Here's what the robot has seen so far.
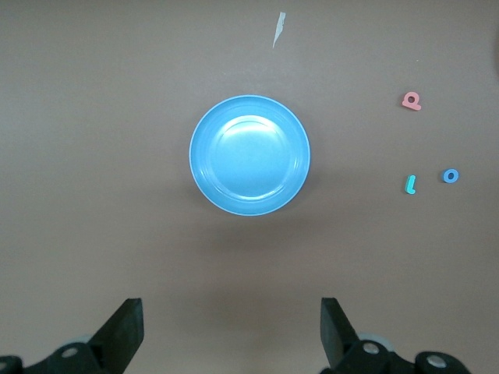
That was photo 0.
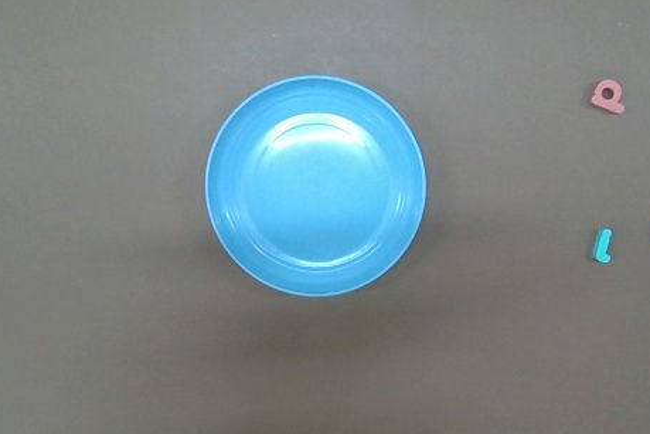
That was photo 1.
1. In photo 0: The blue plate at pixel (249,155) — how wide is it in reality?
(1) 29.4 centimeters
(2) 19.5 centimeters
2
